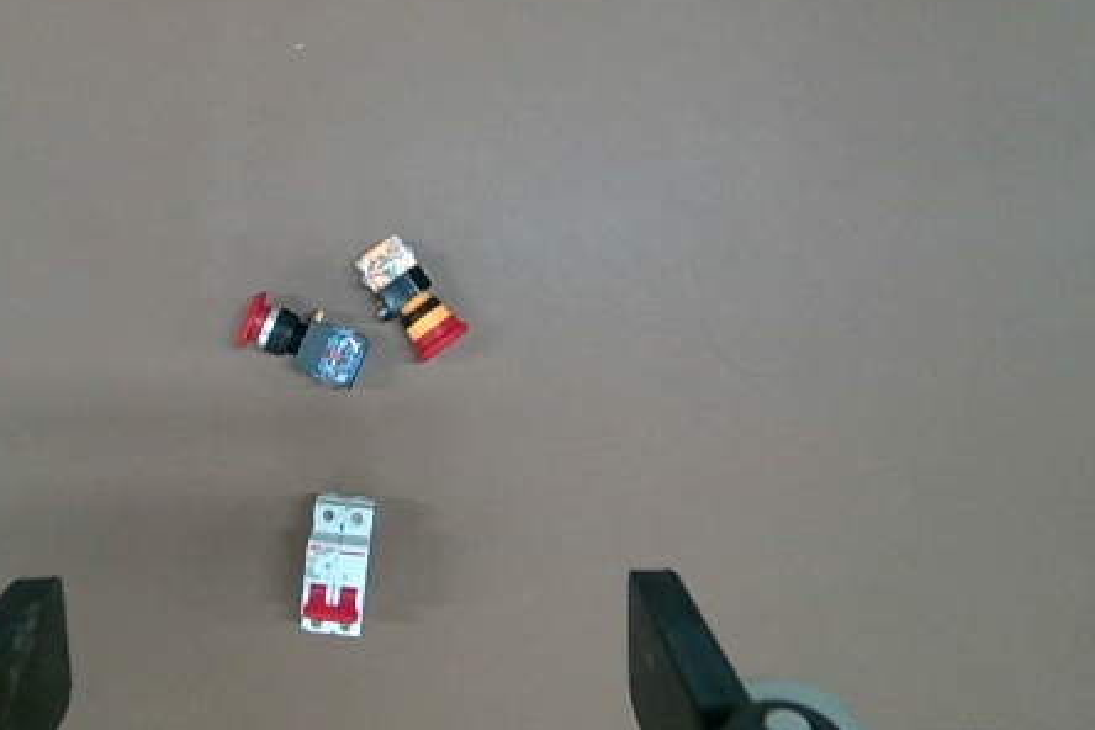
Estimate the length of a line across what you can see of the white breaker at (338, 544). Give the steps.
Real size: about 7.6 cm
Edges: (329, 632), (344, 497)
Size in pixels = sqrt((344 - 329)^2 + (632 - 497)^2) = 136 px
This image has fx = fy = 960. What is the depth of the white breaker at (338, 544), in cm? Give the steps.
Distance from the camera = focal length * real size / size in pixels = 960 * 7.6 / 136 = 53.6 cm
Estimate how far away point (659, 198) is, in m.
0.622
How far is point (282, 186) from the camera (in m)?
0.623
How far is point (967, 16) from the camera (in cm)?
62.7
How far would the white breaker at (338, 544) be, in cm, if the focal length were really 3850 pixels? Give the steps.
Distance from the camera = focal length * real size / size in pixels = 3850 * 7.6 / 136 = 215.1 cm
